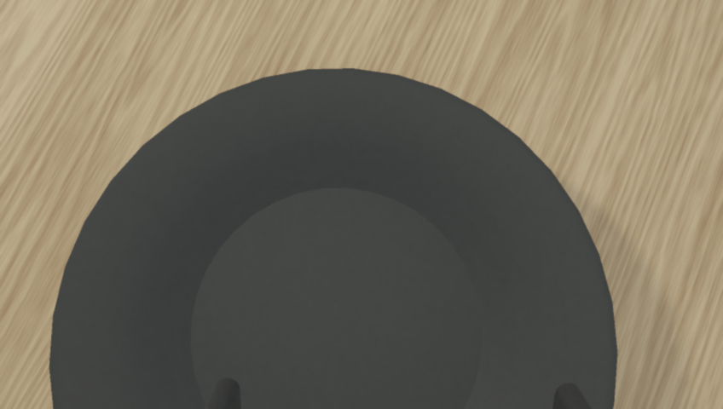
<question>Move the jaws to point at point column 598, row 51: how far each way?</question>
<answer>right 8.5 centimetres, then up 6.8 centimetres</answer>
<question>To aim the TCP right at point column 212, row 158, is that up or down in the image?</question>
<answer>up</answer>
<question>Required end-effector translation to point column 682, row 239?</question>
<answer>right 11.0 centimetres, then up 0.3 centimetres, then forward 8.5 centimetres</answer>
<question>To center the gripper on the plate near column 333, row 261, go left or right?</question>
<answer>left</answer>
